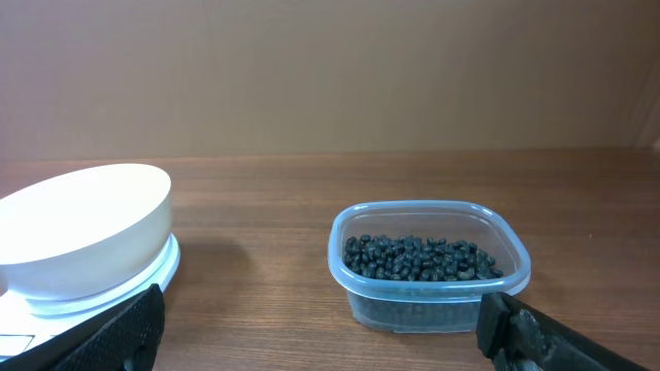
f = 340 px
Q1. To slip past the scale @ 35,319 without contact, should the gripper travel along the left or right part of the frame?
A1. right

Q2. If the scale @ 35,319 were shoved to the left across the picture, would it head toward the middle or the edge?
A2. the edge

